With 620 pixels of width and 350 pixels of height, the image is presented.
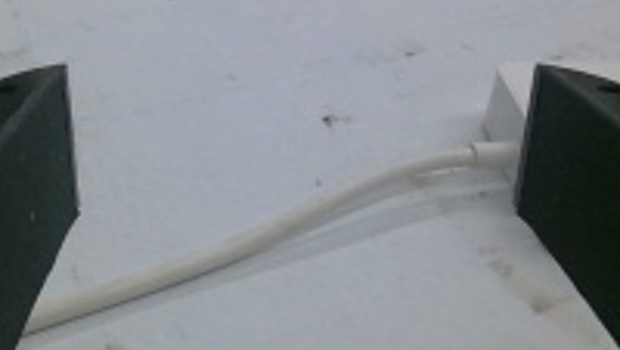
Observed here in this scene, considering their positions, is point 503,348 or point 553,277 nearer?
point 503,348

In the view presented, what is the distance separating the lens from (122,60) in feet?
1.109

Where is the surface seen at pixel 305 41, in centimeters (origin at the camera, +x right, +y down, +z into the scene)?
(-0.3, -7.2, 36.1)

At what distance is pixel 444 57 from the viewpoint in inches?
13.94

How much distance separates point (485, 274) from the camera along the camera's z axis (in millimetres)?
240

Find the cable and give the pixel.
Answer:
(265, 236)

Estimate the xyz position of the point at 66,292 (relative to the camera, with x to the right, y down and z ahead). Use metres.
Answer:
(-0.081, 0.039, 0.222)

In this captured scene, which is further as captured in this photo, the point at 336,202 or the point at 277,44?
the point at 277,44

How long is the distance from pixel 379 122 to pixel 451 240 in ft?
0.243

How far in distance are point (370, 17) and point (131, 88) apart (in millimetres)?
148

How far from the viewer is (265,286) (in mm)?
230

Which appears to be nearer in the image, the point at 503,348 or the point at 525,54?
the point at 503,348

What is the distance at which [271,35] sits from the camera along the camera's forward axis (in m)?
0.365

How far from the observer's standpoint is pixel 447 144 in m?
0.296

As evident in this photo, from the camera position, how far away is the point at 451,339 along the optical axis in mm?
219

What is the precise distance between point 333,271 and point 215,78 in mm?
132

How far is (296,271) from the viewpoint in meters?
0.236

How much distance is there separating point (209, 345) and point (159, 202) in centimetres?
6.8
